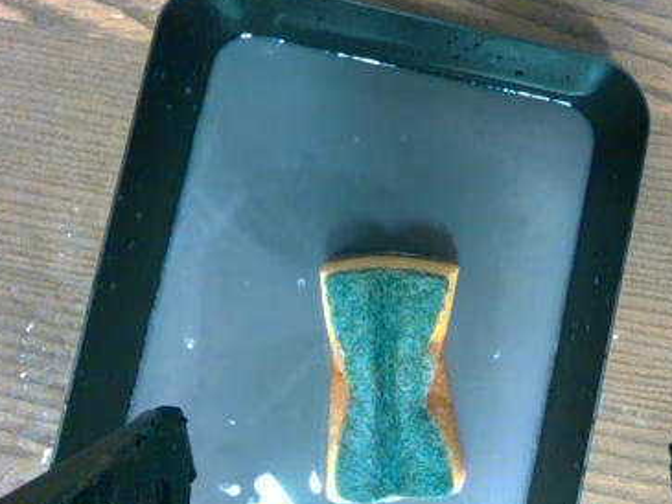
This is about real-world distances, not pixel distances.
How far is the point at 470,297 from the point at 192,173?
0.129 m

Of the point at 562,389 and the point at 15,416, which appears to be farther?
the point at 15,416

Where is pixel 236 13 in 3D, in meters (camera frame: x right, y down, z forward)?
(-0.039, -0.097, 0.249)

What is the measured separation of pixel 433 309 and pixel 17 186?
0.599 ft

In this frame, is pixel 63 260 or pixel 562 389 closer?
pixel 562 389

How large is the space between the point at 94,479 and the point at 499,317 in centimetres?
20.0

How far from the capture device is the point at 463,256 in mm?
253

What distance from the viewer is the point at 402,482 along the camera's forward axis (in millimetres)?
226

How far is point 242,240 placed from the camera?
26.2cm

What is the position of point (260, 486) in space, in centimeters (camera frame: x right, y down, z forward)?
(-3.0, 9.8, 26.0)

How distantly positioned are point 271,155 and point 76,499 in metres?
0.201

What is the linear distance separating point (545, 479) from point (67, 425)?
185mm

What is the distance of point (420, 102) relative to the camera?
25.6 centimetres

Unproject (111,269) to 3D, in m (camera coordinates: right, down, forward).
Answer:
(-0.080, 0.006, 0.232)

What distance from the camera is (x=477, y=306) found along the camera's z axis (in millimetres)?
252

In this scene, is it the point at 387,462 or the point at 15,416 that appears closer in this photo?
the point at 387,462

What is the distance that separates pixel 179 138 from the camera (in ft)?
0.837

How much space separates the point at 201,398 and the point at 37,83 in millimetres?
151

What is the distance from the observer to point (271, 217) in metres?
0.261

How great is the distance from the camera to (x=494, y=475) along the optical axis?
25.0cm

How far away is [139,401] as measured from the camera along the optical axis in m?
0.265
